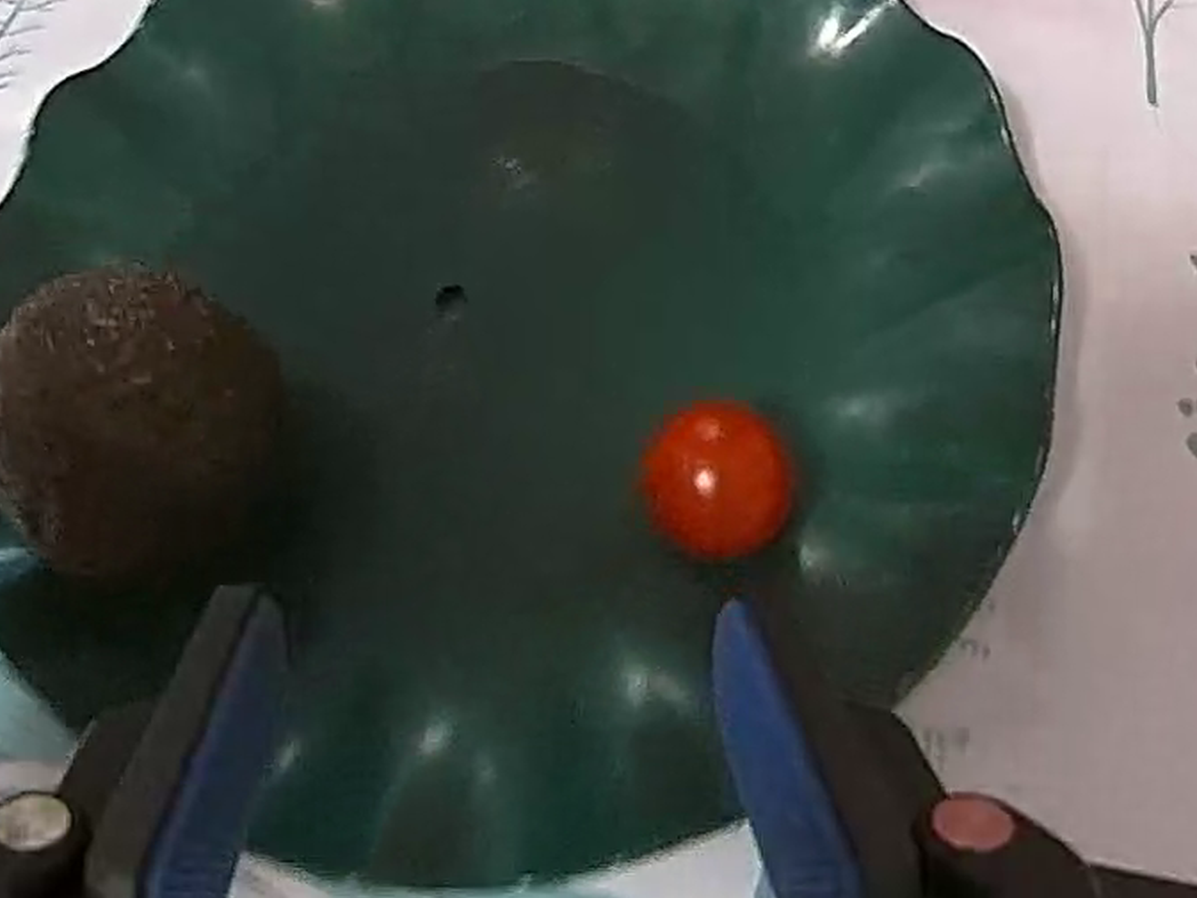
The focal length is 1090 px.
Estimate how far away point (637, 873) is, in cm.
18.0
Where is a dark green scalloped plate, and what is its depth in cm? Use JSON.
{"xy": [538, 160], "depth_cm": 24.8}
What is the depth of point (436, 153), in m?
0.255
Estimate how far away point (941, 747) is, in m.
0.180
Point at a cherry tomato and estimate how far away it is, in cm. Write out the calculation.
Pixel: (715, 466)
Endpoints: (689, 408), (744, 554)
Size in pixels = sqrt((744 - 689)^2 + (554 - 408)^2) = 156 px
True size: about 2.8 cm
Depth = focal length * true size / size in pixels = 1090 * 2.8 / 156 = 19.6 cm
